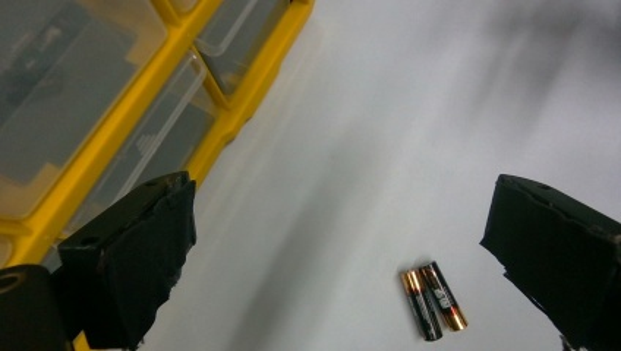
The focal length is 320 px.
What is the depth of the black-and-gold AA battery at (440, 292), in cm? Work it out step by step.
Real size ≈ 4.8 cm
Edge pixels: (427, 266), (460, 329)
Size in pixels = √((460 − 427)² + (329 − 266)²) = 71 px
Depth = focal length × real size ÷ size in pixels = 320 × 4.8 ÷ 71 = 21.6 cm
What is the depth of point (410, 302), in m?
0.231
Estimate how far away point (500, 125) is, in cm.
27.5
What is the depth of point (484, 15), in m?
0.304
